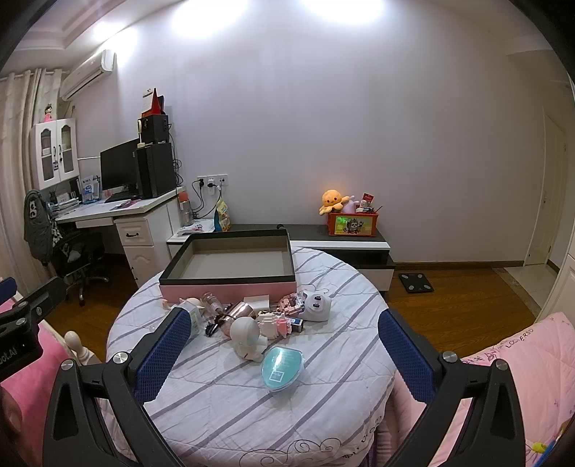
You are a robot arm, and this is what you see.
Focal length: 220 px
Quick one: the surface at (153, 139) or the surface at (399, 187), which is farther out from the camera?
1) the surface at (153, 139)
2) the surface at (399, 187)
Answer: 2) the surface at (399, 187)
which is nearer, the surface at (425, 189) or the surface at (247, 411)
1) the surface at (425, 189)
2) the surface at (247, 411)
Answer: 2) the surface at (247, 411)
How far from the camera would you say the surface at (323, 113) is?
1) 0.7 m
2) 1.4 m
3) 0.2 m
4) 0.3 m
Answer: 2) 1.4 m
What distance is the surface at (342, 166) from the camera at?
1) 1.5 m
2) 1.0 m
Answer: 1) 1.5 m
